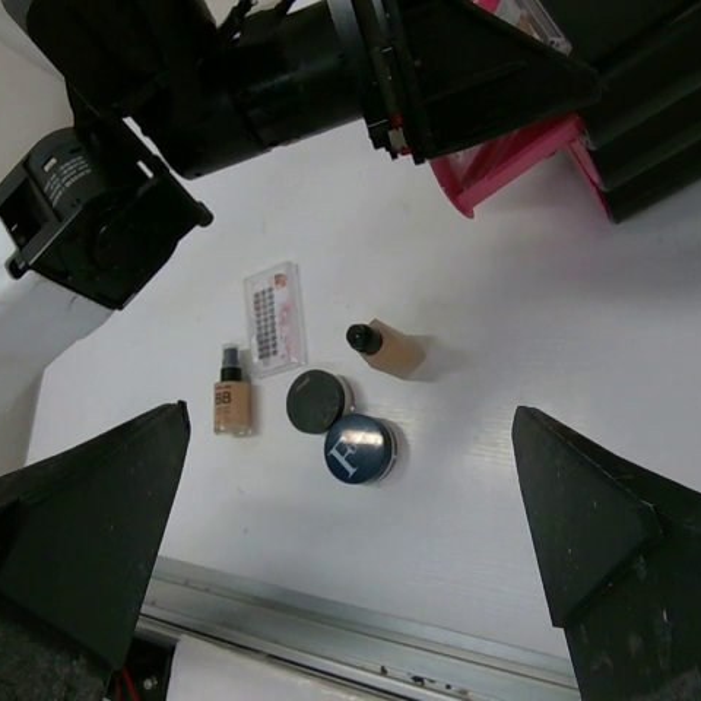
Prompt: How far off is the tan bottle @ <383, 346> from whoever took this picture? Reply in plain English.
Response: I'd estimate 47.6 centimetres.

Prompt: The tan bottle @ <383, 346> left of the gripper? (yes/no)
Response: No

